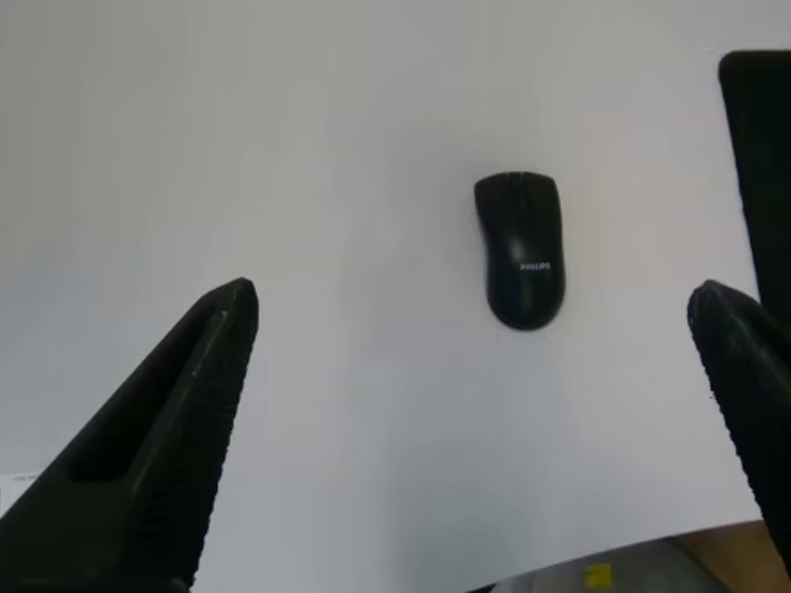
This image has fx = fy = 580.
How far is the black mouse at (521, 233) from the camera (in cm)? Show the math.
True size ≈ 10.9 cm
Endpoints: (514, 172), (533, 330)
Size in pixels = √((533 - 514)² + (330 - 172)²) = 159 px
Depth = focal length × true size / size in pixels = 580 × 10.9 / 159 = 39.8 cm
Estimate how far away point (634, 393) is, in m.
0.404
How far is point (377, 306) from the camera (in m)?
0.398
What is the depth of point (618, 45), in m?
0.459
